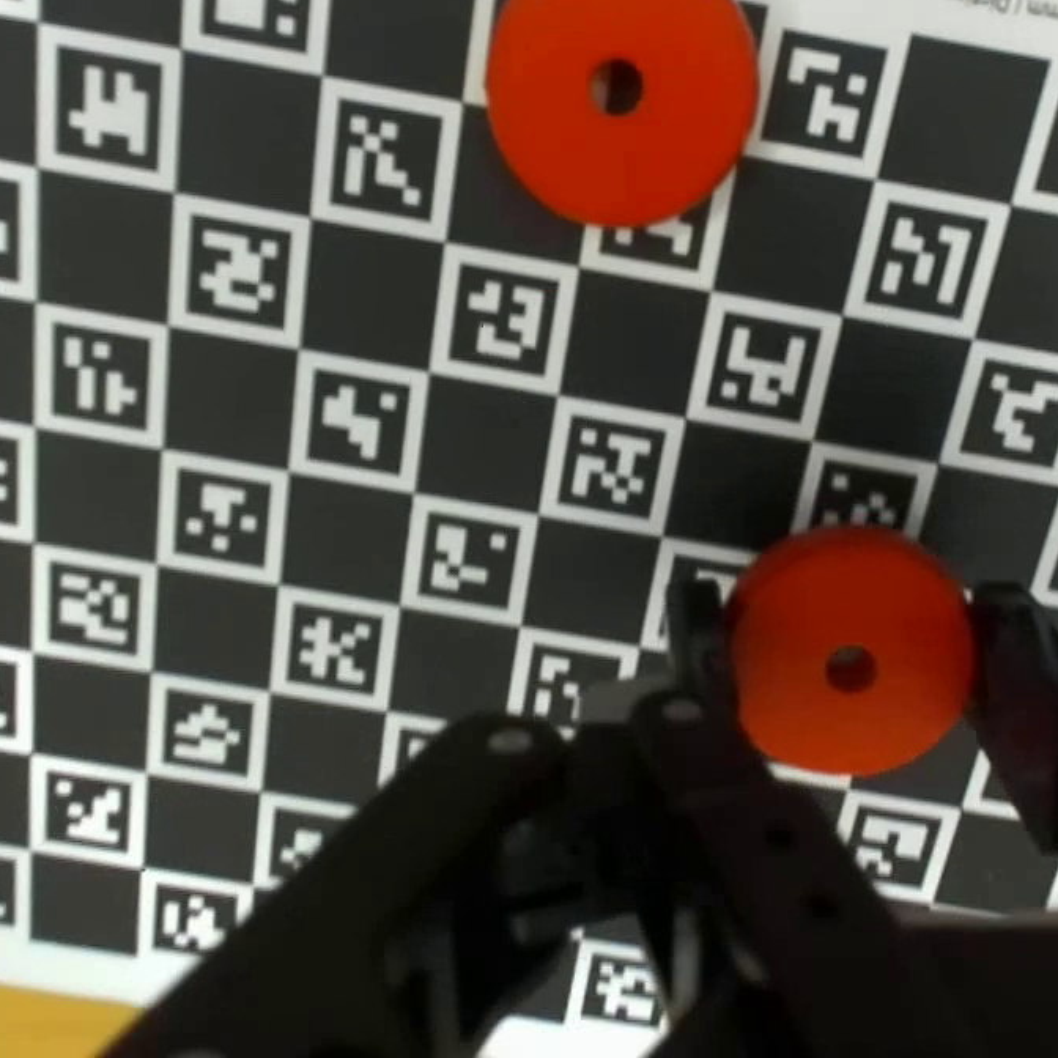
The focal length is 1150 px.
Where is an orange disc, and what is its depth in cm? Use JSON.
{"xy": [617, 36], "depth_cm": 15.1}
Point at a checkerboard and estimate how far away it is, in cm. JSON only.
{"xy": [199, 457], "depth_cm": 18.4}
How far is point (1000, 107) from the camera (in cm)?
16.3
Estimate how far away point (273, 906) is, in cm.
9.5
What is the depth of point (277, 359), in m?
0.178
